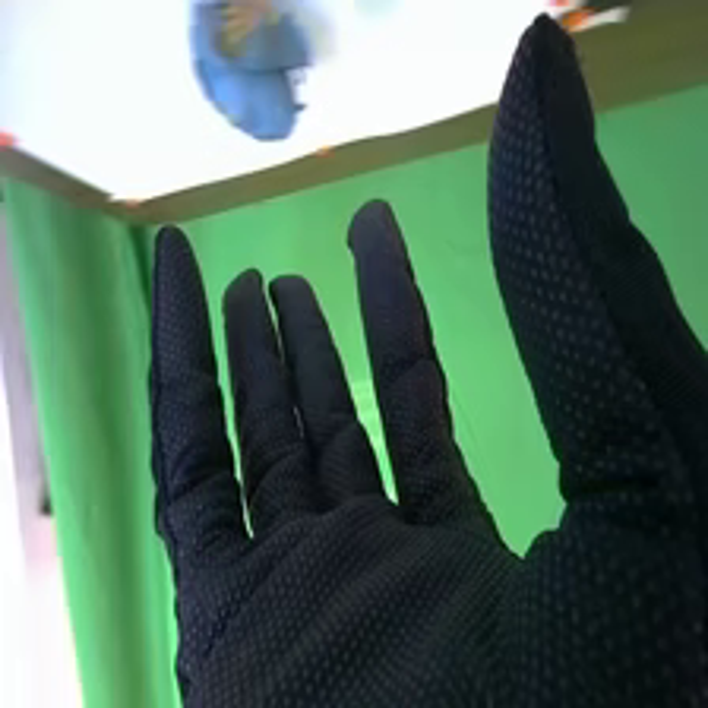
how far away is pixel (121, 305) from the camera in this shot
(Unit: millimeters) ~787 millimeters
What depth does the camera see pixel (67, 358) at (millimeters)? ~724 millimeters
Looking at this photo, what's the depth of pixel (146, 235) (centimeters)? ~82.1 centimeters
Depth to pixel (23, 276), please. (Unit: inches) ~27.1 inches
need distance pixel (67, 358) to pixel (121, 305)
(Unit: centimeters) ~11.5 centimeters
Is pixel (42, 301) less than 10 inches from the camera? no
